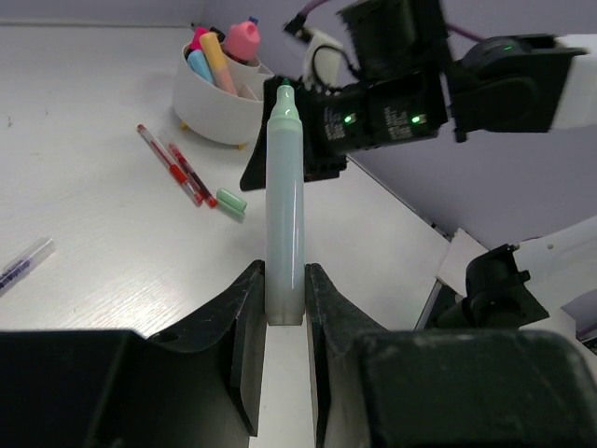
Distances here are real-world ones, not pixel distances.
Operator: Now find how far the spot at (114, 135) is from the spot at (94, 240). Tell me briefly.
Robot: Roughly 173 mm.
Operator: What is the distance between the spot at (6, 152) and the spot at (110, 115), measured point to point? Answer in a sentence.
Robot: It comes to 141 mm.
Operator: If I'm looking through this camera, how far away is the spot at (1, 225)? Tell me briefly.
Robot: 322 mm.
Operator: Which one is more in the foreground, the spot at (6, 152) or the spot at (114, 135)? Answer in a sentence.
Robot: The spot at (6, 152) is nearer the lens.
